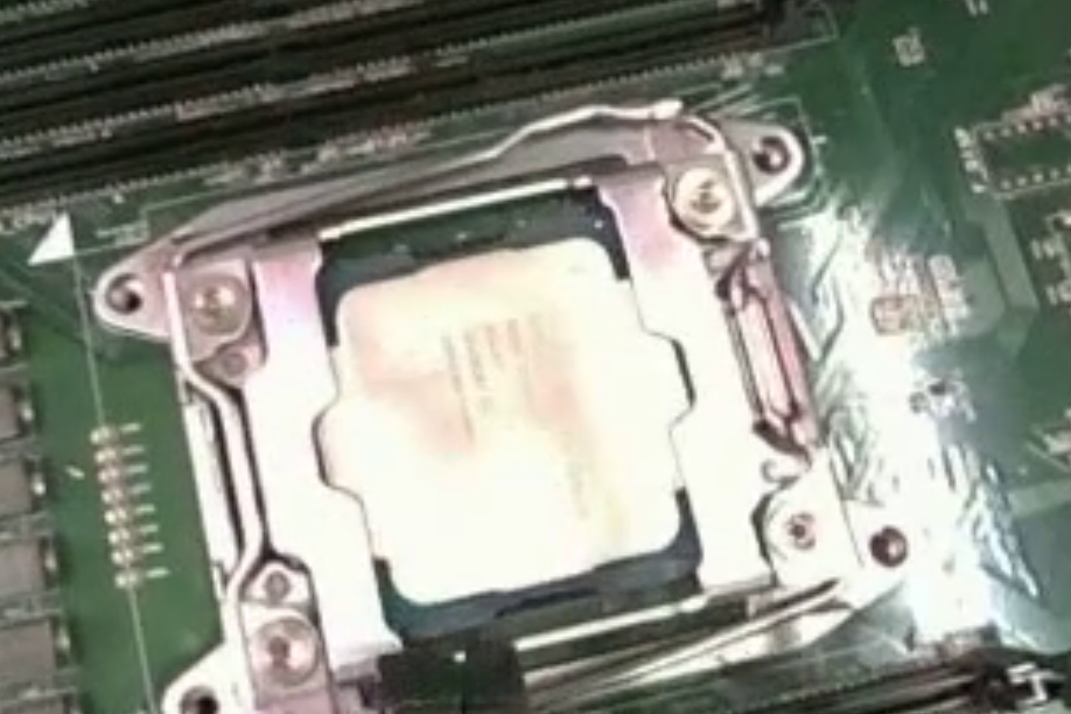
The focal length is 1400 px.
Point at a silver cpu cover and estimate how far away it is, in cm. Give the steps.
Position in the image: (540, 414)
Edges: (204, 494), (799, 351)
Size in the image = sqrt((799 - 204)^2 + (494 - 351)^2) = 612 px
Actual size: about 8.2 cm
Distance = focal length * actual size / size in the image = 1400 * 8.2 / 612 = 18.8 cm
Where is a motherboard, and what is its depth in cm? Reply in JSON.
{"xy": [820, 246], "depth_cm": 19.8}
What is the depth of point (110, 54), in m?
0.20
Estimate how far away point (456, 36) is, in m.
0.20
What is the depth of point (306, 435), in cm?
18.4
